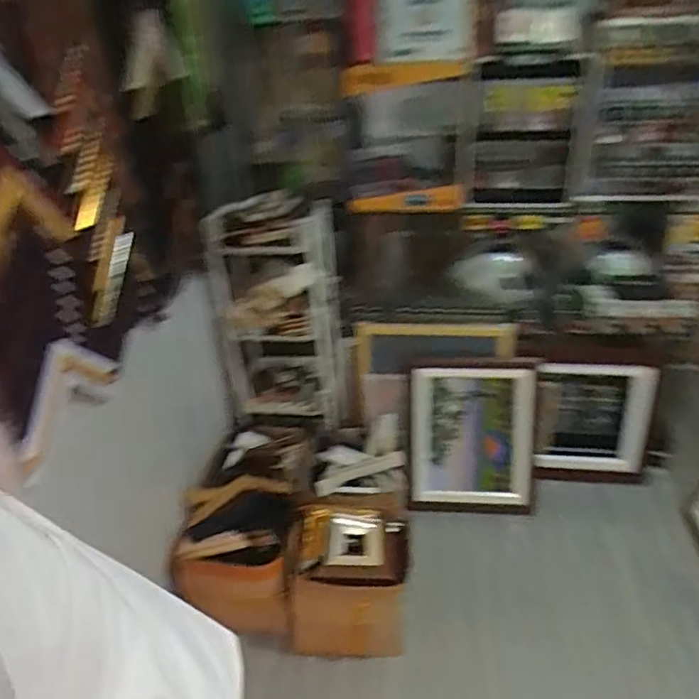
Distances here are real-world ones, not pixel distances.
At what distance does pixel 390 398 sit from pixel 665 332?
0.911 metres

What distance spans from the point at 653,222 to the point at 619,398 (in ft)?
1.967

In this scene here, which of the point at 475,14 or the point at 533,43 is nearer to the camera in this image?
the point at 533,43

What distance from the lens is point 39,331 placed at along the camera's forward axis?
39.08 inches

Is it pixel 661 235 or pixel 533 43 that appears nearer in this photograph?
pixel 533 43

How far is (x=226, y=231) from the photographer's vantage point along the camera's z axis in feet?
5.115

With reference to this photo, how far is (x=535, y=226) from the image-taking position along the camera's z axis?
1.794m

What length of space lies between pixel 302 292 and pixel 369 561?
787 mm

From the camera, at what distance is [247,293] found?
1666 mm

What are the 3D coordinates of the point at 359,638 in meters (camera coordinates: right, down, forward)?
(0.026, 0.732, 1.430)

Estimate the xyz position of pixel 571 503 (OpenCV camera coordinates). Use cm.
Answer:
(74.1, 51.4, 188.3)

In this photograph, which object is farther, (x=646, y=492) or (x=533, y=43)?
(x=646, y=492)

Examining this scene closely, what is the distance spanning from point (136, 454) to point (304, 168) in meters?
1.066

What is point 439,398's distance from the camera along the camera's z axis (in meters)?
1.831

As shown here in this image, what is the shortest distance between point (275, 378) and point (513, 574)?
98.4 cm

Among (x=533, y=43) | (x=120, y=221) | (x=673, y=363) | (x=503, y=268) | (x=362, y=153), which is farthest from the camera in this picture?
(x=673, y=363)

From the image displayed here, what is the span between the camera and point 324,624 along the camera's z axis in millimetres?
1436

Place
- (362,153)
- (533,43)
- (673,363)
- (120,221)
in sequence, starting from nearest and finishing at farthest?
(120,221)
(533,43)
(362,153)
(673,363)

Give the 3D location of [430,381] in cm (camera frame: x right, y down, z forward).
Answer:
(26.5, 10.3, 184.0)

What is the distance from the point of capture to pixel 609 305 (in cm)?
176.4

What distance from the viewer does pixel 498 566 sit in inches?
69.75

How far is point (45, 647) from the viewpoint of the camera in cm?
17.0

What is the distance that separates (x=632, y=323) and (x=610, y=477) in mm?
545
